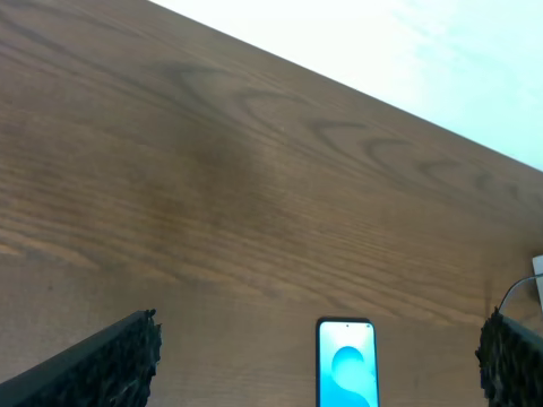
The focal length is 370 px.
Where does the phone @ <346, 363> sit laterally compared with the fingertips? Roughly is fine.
Roughly 27 millimeters right.
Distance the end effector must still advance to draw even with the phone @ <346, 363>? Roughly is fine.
220 millimeters.
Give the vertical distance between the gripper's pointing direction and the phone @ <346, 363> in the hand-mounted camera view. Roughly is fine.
A correction of 270 millimeters down.
